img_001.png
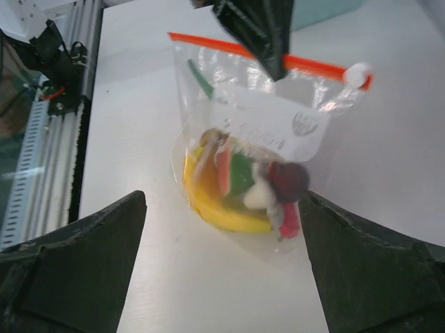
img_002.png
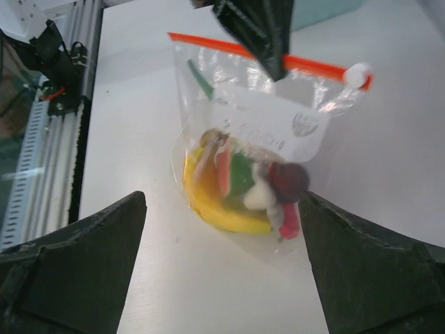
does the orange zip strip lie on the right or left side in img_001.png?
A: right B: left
A
